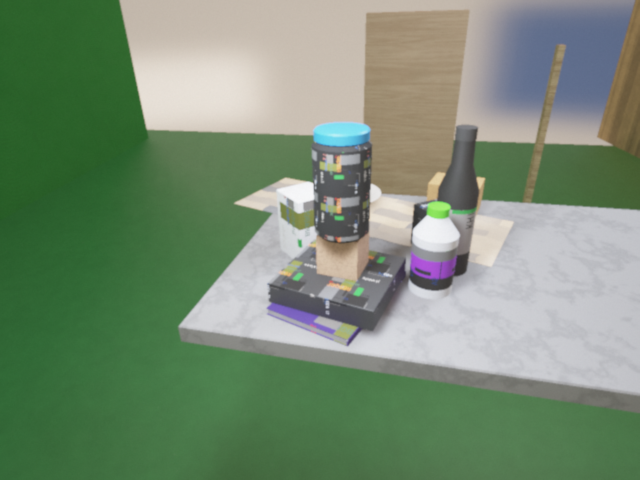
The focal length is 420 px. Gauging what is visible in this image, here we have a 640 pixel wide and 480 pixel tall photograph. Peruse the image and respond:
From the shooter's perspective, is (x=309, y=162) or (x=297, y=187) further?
(x=309, y=162)

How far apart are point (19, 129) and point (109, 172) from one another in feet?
3.007

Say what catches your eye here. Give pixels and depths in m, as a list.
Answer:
- box (342,258): 0.580 m
- bottle (462,192): 0.610 m

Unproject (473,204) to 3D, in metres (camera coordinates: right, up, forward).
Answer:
(0.227, 0.053, 0.622)

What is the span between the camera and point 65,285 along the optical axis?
2.390 meters

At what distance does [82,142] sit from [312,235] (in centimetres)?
429.8

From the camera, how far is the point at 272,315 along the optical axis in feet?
1.949

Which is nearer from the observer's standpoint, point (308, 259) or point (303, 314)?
point (303, 314)

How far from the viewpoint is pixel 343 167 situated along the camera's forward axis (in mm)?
503

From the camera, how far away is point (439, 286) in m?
0.611

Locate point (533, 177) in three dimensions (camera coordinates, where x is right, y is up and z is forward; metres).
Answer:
(1.508, 0.441, 2.970)

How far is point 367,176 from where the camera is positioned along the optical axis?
20.69 inches

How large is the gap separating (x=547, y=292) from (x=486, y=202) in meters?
0.353

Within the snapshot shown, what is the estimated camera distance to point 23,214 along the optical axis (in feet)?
10.901

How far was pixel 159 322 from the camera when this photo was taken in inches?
81.55

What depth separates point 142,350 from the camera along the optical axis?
1895 mm

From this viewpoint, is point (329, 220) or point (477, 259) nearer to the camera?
point (329, 220)

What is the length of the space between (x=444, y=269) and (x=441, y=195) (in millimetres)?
114
